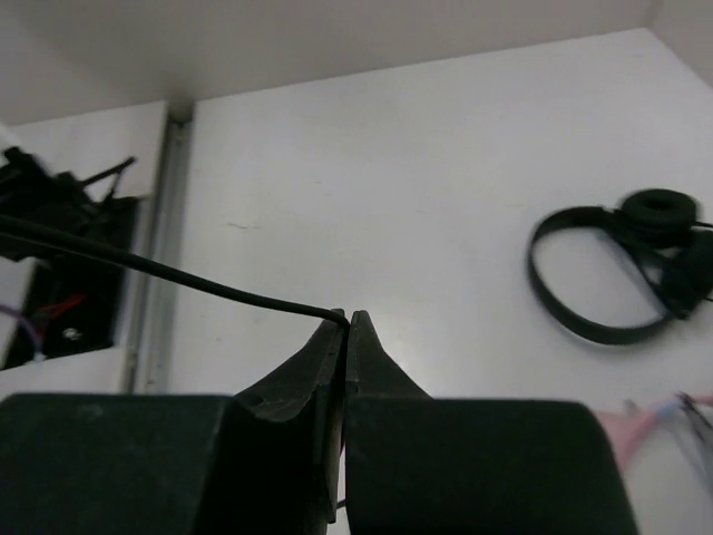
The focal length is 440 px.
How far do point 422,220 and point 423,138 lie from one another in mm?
135

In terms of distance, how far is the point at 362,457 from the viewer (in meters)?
0.03

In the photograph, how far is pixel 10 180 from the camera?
0.35 metres

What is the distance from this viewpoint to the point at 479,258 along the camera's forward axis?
447 mm

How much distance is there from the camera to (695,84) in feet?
1.90

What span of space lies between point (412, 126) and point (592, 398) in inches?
15.13

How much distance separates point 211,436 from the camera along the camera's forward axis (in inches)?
1.25

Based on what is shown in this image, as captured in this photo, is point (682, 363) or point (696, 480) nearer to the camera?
point (696, 480)

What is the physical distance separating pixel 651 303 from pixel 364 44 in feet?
1.61

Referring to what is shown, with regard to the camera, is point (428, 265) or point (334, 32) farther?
point (334, 32)

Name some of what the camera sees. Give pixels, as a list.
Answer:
- cable [167,273]

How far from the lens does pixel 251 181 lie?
0.54 meters

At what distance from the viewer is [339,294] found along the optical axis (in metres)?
0.44

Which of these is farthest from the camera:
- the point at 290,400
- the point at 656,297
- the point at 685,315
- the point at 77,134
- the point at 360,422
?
the point at 77,134

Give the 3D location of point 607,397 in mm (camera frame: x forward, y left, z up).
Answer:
(358, -200, -110)

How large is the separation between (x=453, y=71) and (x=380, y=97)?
0.12 metres

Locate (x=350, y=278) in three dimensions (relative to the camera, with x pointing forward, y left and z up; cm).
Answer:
(44.6, 1.6, -1.4)

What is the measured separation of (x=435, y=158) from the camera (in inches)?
21.10
